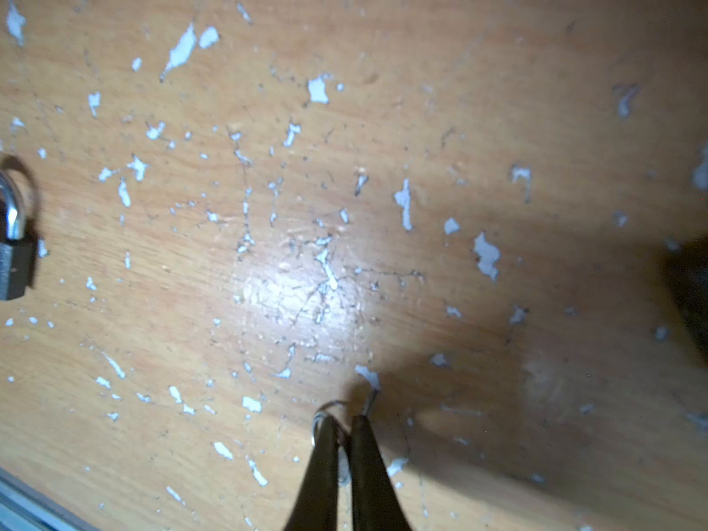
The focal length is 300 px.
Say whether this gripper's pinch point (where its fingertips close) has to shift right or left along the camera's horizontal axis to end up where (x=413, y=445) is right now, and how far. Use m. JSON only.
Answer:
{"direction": "right", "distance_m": 0.024}

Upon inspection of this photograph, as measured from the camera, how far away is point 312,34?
0.253 feet

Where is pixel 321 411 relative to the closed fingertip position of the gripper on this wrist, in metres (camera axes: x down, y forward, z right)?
(-0.001, 0.010, -0.007)

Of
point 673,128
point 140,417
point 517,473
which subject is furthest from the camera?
point 140,417

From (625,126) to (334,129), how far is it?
66 millimetres

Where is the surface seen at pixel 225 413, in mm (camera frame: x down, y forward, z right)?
(56, 118, -52)

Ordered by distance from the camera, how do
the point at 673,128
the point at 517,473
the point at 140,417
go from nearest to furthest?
the point at 673,128
the point at 517,473
the point at 140,417

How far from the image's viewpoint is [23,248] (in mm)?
119

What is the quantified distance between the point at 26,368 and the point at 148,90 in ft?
0.51

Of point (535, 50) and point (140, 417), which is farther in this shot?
point (140, 417)

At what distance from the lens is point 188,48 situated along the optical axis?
8.7 centimetres

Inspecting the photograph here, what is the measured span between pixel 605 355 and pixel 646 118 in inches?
2.06

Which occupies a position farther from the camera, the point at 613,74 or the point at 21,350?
the point at 21,350

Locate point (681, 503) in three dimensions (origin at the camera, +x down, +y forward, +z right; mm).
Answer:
(59, 82, 86)

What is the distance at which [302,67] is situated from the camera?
80 mm

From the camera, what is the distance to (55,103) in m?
0.10

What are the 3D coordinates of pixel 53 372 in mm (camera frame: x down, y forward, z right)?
(50, 143, -150)

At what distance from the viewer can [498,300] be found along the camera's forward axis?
0.08 metres

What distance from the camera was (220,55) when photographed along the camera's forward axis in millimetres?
85

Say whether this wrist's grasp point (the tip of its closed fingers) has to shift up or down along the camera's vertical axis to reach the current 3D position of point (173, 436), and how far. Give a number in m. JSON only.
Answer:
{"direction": "down", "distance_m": 0.022}

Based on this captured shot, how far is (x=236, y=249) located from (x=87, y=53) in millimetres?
80

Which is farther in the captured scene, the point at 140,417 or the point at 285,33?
the point at 140,417

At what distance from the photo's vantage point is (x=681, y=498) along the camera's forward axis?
8.2 cm

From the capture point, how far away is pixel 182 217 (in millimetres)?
101

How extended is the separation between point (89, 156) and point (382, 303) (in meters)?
0.12

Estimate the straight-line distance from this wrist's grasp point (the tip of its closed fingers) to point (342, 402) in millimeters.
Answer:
9

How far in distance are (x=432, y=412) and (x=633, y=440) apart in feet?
0.17
